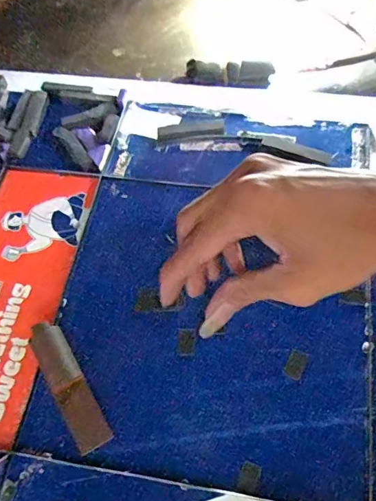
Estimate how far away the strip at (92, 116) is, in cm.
35.8
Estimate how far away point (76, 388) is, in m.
0.26
